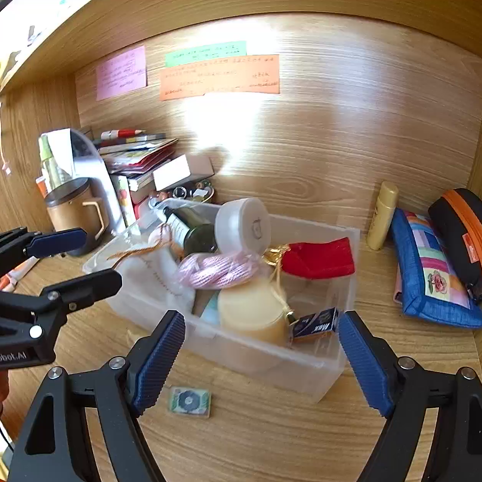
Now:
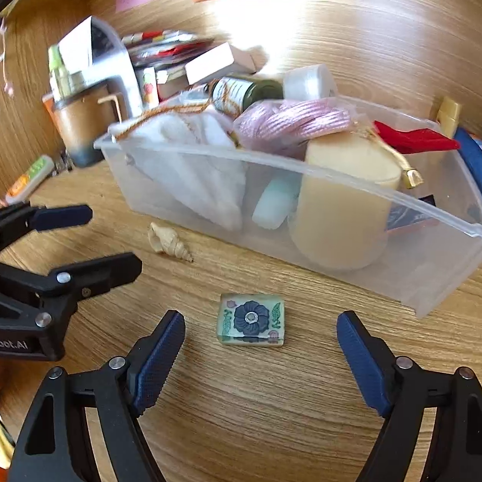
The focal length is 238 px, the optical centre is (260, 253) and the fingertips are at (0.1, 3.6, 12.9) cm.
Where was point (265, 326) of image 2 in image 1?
[196, 406]
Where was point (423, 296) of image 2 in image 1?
[314, 390]
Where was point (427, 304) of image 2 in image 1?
[316, 395]
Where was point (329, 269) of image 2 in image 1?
[244, 370]
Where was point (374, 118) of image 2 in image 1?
[295, 240]
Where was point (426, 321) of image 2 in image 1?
[322, 404]
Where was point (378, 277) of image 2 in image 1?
[281, 375]
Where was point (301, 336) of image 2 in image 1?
[222, 412]
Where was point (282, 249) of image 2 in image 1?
[212, 356]
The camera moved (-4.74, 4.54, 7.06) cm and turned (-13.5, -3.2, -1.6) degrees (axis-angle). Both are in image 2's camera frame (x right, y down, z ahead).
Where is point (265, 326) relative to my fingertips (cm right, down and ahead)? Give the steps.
Same point in image 1: (196, 406)
Lens distortion: too large to triangulate
Depth by eye ≈ 11.6 cm
Right of the camera ≈ 0.3 cm
Down from the camera ≈ 3.7 cm
From the fingertips = (right, down, depth) − fingertips = (0.3, 3.7, 11.6) − (0.1, 3.6, 12.9) = (0.2, 0.1, -1.3) cm
Between the fingers? yes
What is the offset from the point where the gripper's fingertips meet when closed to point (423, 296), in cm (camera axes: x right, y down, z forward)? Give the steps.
Same point in image 1: (314, 390)
Lens distortion: too large to triangulate
Depth by eye ≈ 11.3 cm
Right of the camera ≈ 9.5 cm
Down from the camera ≈ 2.5 cm
From the fingertips = (right, down, depth) − fingertips = (9.5, 2.5, 11.3) − (0.1, 3.6, 12.9) = (9.4, -1.1, -1.6) cm
Between the fingers? no
